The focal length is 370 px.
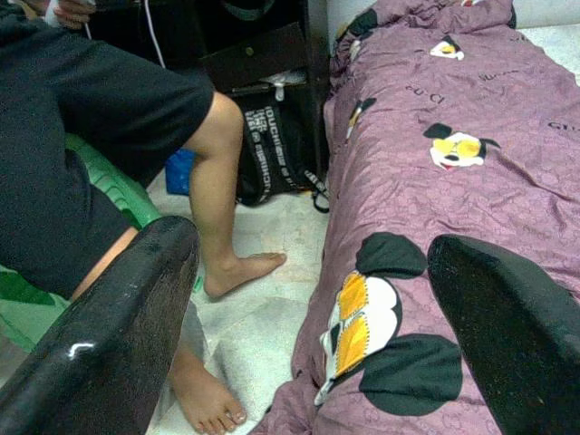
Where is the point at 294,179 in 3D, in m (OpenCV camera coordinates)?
(0.008, -0.131, 1.256)

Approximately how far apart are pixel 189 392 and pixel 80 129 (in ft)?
1.840

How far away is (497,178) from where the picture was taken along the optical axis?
0.588 m

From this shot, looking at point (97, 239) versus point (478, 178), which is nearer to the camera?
point (97, 239)

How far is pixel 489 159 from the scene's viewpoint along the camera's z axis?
0.630m

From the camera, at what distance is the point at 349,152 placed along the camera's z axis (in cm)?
79.7

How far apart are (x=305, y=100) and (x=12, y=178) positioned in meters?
0.840

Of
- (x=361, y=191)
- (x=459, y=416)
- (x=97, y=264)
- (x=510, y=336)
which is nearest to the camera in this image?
(x=510, y=336)

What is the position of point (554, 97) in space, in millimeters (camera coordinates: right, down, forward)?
(547, -254, 765)

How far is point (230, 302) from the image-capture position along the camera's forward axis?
1005mm

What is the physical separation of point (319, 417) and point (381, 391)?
0.096 meters

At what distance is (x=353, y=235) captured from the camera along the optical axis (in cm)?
57.2

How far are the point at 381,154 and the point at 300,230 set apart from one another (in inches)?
20.63

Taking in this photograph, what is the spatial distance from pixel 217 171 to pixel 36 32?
390 mm

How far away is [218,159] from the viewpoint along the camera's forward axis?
815 mm

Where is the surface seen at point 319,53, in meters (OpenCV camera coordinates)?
(0.082, -0.507, 1.123)

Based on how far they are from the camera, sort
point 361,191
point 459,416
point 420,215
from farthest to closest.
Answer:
point 361,191 → point 420,215 → point 459,416

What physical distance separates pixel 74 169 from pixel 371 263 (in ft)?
1.393

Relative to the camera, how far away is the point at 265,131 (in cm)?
116.4

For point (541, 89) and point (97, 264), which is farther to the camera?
point (541, 89)

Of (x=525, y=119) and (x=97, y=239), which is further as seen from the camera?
(x=525, y=119)

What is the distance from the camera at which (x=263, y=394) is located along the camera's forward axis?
80.9 cm

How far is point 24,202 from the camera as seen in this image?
0.435 metres
